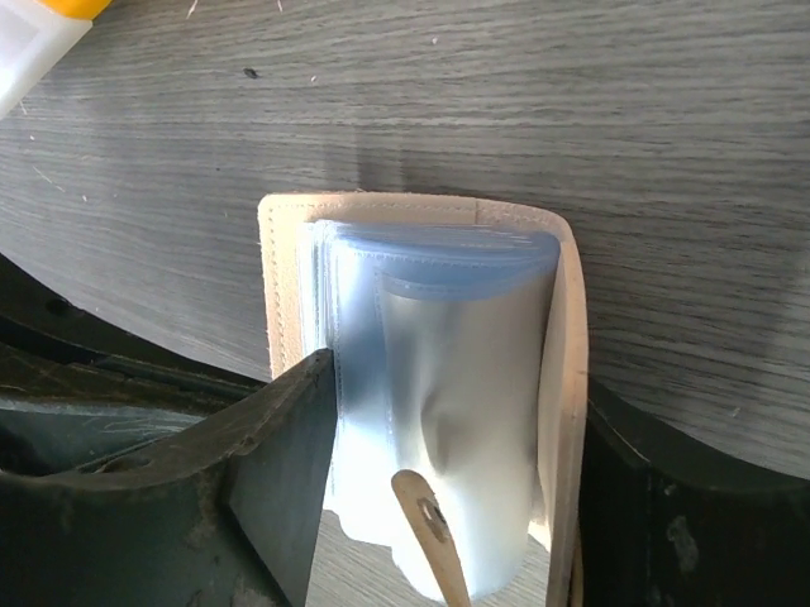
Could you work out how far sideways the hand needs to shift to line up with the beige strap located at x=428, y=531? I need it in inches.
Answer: left: 0.1 inches
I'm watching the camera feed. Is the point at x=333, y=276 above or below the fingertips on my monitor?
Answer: above
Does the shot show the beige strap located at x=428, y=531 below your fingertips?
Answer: yes
